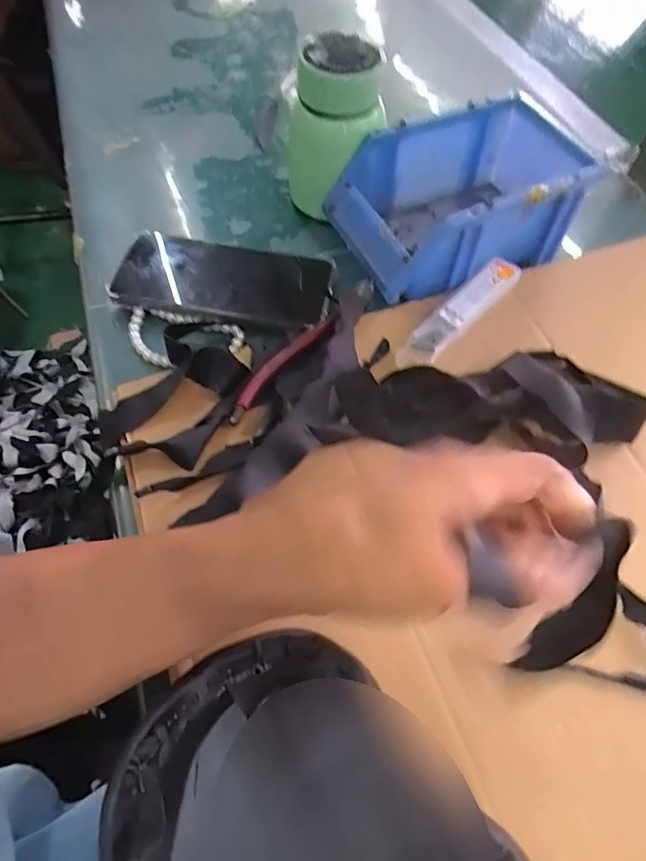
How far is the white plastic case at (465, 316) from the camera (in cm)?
37.3
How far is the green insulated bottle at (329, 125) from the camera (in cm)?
41.5
